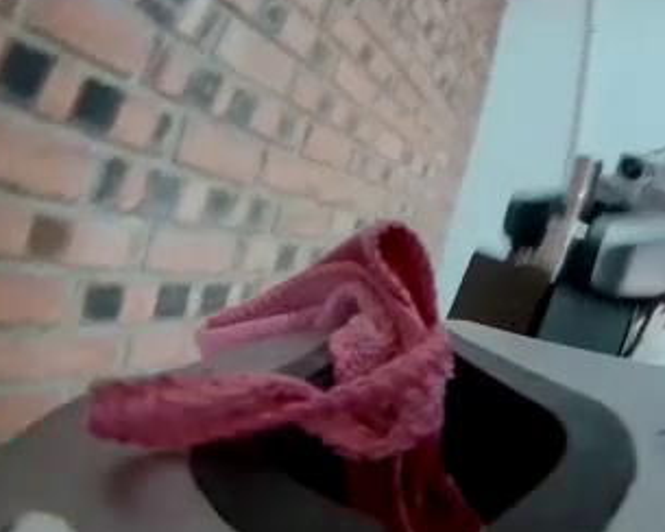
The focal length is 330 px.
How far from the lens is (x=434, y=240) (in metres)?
1.026

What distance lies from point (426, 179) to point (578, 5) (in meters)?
0.954

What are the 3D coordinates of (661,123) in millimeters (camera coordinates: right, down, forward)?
(1038, -388, 642)

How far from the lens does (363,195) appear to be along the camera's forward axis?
0.640 m

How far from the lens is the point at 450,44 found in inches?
26.84

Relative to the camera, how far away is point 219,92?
0.349 meters

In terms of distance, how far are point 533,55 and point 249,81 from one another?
1080 millimetres

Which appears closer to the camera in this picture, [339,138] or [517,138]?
[339,138]

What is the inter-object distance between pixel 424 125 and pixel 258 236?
1.642 ft

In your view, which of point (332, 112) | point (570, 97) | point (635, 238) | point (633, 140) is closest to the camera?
point (635, 238)

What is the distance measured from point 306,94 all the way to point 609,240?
444 mm

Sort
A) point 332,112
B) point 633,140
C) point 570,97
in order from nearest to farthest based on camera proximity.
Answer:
point 332,112, point 633,140, point 570,97

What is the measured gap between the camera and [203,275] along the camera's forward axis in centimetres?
43.9

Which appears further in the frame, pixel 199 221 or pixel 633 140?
pixel 633 140

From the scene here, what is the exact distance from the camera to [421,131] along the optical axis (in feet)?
2.396

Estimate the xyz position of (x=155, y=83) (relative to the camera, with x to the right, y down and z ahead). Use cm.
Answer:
(-18.8, -16.5, 29.7)

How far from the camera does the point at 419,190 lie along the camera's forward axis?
2.705 ft

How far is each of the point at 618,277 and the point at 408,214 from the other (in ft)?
2.454

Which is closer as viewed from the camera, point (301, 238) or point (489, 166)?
point (301, 238)

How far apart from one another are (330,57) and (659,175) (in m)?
0.457

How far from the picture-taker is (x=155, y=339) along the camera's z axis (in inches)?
16.33

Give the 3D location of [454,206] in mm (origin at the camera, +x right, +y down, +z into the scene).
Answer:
(414, -194, 1073)

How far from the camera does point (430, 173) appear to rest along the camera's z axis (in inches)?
33.21
